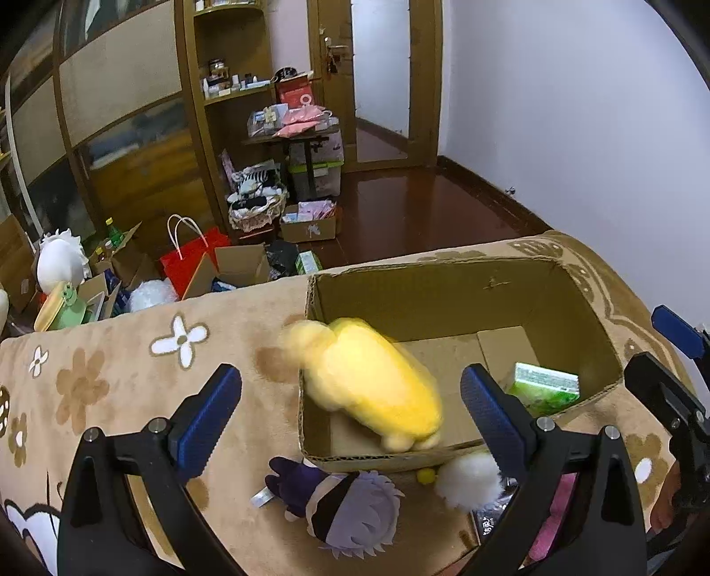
Compared with the matt corrugated cardboard box at (444, 288), pixel (375, 207) is farther from the lens by 1268 mm.
